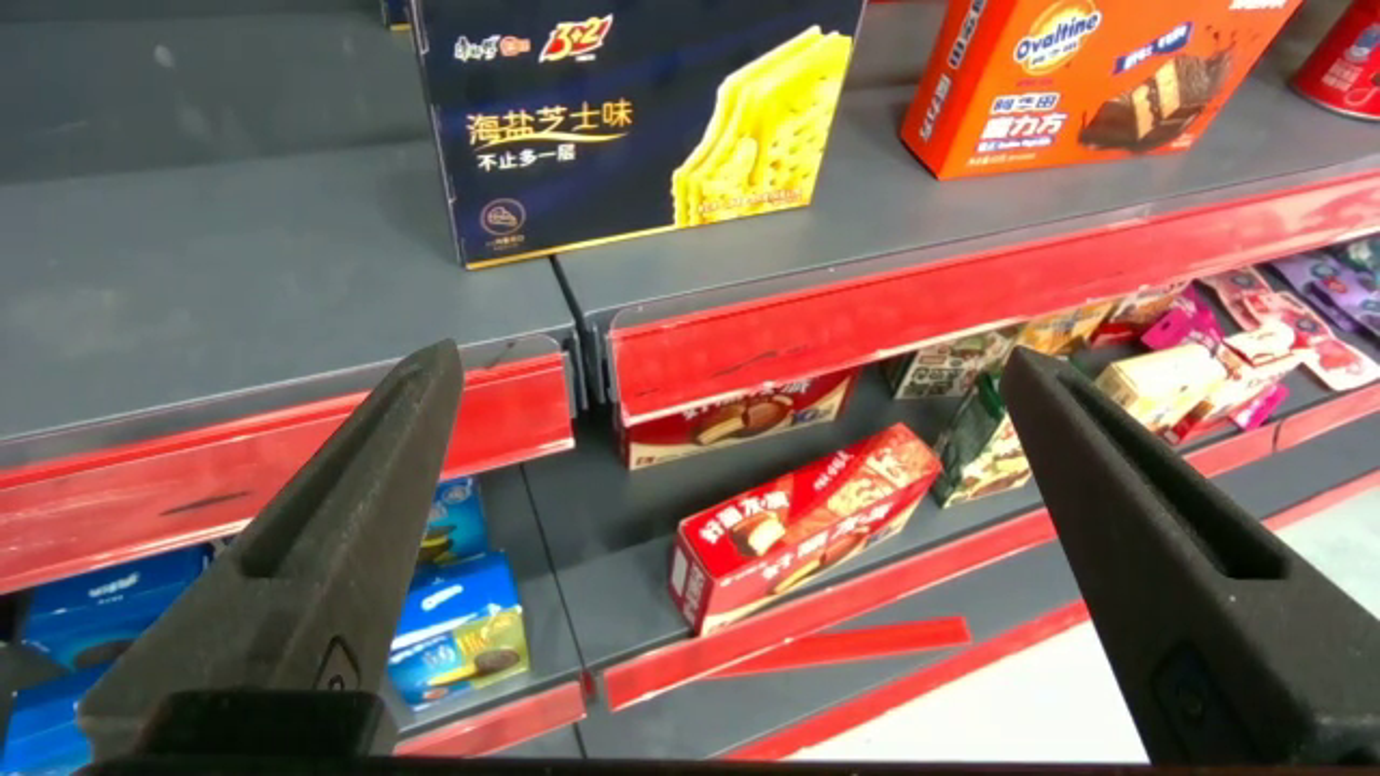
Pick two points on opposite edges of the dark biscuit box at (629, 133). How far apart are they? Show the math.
Real size ~ 15.0 cm
Opposite edges: (436, 133), (826, 133)
Size in pixels = 826 - 436 = 390 px
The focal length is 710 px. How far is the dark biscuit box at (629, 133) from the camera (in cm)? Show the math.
Depth = focal length * real size / size in pixels = 710 * 15.0 / 390 = 27.3 cm
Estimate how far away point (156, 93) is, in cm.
34.2
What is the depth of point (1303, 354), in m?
0.712
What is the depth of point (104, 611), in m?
0.425
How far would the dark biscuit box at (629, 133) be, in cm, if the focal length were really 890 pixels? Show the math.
Depth = focal length * real size / size in pixels = 890 * 15.0 / 390 = 34.2 cm
